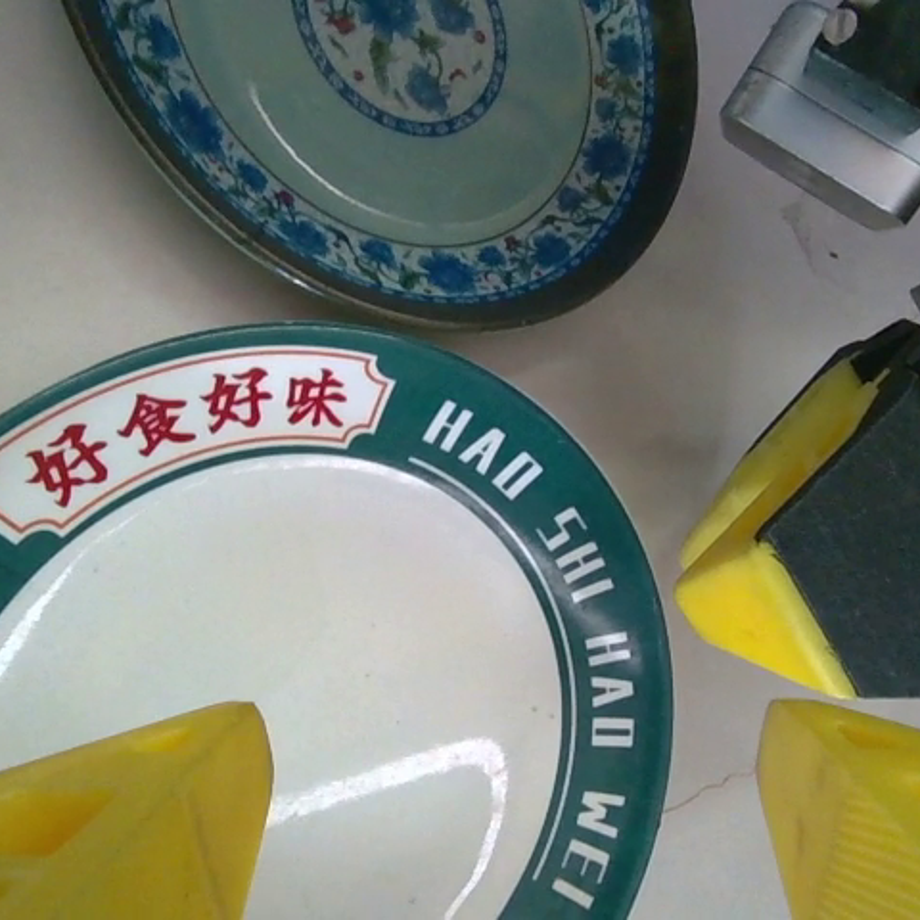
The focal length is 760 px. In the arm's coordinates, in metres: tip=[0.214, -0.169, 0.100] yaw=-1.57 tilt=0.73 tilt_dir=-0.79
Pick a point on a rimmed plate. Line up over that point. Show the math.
Rimmed plate: at (322, 526)
Spot straight below the gripper: (312, 636)
Offset right in the image ≈ 0.001 m
Offset up in the image ≈ 0.023 m
Image right, in the arm's axes = (cos(yaw), sin(yaw)) = (cos(-1.57), sin(-1.57)) = (0.001, -1.000)
Image up, in the arm's axes = (-sin(yaw), cos(yaw)) = (1.000, 0.001)
Move = offset right · image right + offset up · image up = 0.001 · (0.001, -1.000) + 0.023 · (1.000, 0.001) = (0.023, -0.001) m
Goal = tip + move = (0.214, -0.169) + (0.023, -0.001) = (0.237, -0.170) m
Distance to move = √(0.023² + (-0.001)²) = 0.023 m
Already lined up (within 0.02 m)? 0.023 ≥ 0.02, so no
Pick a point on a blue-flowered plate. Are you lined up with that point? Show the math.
Blue-flowered plate: at (430, 161)
Spot straight below the gripper: (312, 636)
Offset right in the image ≈ 0.027 m
Offset up in the image ≈ 0.107 m
Image right, in the arm's axes = (cos(yaw), sin(yaw)) = (cos(-1.57), sin(-1.57)) = (0.001, -1.000)
Image up, in the arm's axes = (-sin(yaw), cos(yaw)) = (1.000, 0.001)
Move = offset right · image right + offset up · image up = 0.027 · (0.001, -1.000) + 0.107 · (1.000, 0.001) = (0.107, -0.027) m
Goal = tip + move = (0.214, -0.169) + (0.107, -0.027) = (0.321, -0.196) m
Distance to move = √(0.107² + (-0.027)²) = 0.110 m
Lined up (within 0.02 m)? 0.110 ≥ 0.02, so no
